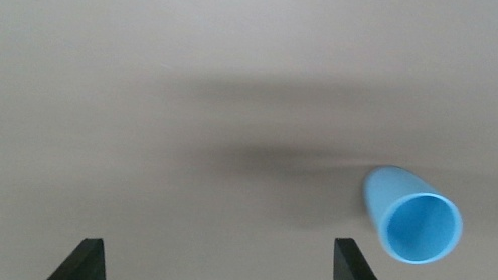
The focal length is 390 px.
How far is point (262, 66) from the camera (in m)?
0.455
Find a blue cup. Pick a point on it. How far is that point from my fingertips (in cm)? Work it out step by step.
Where the fingertips would meet: at (220, 246), depth ≈ 16.4 cm
Blue cup: at (415, 211), depth ≈ 44.6 cm
Ahead = object depth - fingertip depth = 44.6 - 16.4 = 28.2 cm
Right of the fingertips ≈ 20.6 cm
Down from the fingertips ≈ 6.6 cm
Total distance = √(ahead² + right² + down²) = √(28.2² + 20.6² + 6.6²) = 35.5 cm
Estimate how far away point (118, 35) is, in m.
0.448
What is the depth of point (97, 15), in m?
0.443
